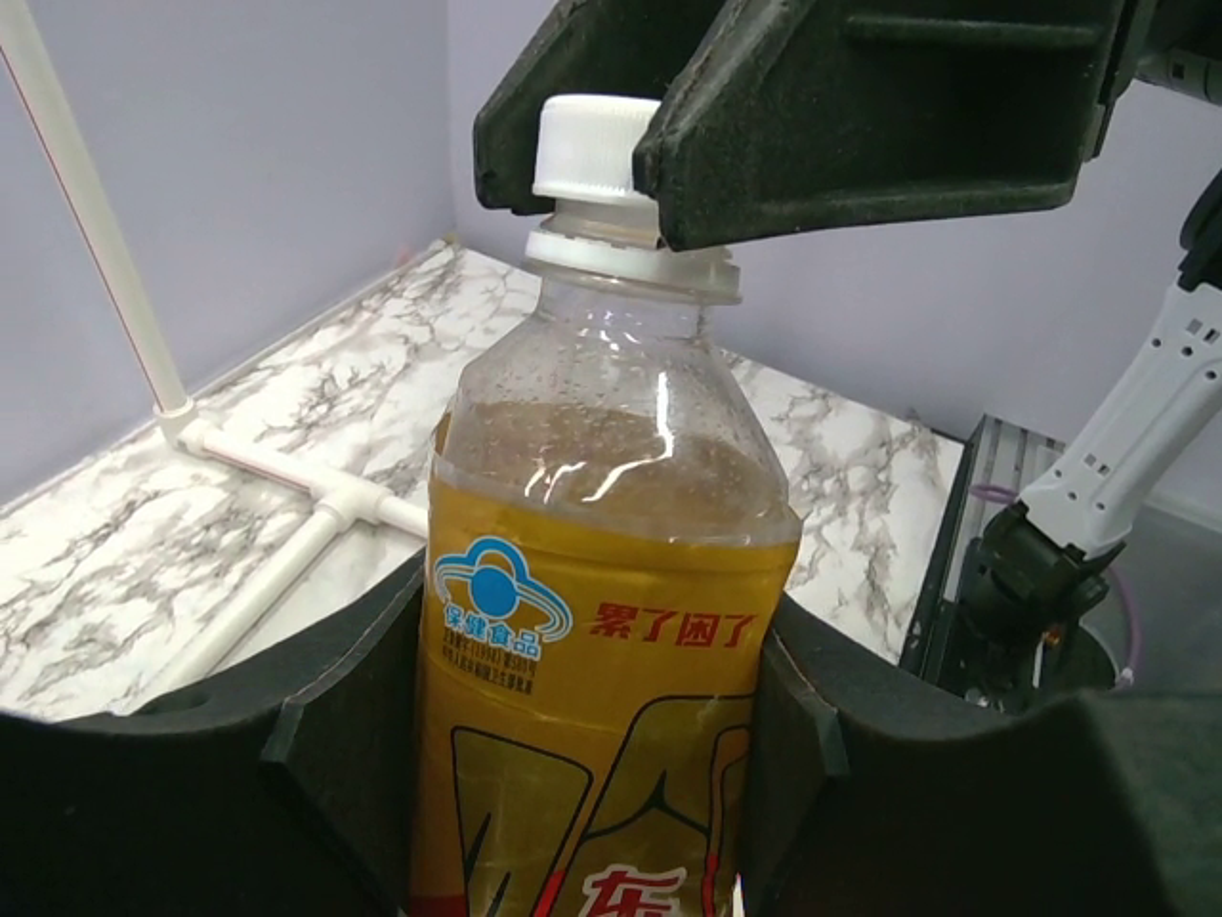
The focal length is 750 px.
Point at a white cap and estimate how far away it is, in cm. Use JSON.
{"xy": [592, 134], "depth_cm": 9.4}
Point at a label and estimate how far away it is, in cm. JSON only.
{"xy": [592, 654], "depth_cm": 9.3}
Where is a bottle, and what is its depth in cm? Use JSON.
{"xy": [613, 524], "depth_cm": 8.9}
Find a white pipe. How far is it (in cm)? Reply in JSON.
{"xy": [62, 128], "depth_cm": 50.0}
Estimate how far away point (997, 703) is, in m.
0.596
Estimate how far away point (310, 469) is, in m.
0.664
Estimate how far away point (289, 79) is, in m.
0.727
